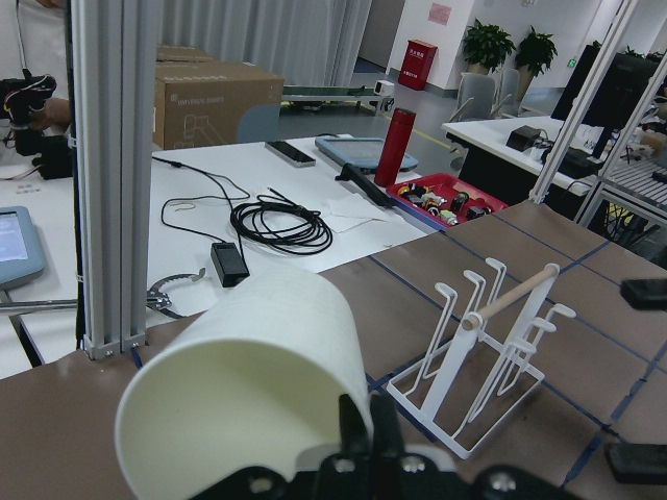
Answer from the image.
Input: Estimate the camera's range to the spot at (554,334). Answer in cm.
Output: 85
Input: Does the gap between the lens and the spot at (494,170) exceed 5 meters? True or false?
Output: false
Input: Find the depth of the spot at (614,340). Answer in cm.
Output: 88
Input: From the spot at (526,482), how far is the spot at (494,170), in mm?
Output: 2138
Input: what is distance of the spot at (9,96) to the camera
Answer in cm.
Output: 98
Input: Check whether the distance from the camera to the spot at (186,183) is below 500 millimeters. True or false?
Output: false
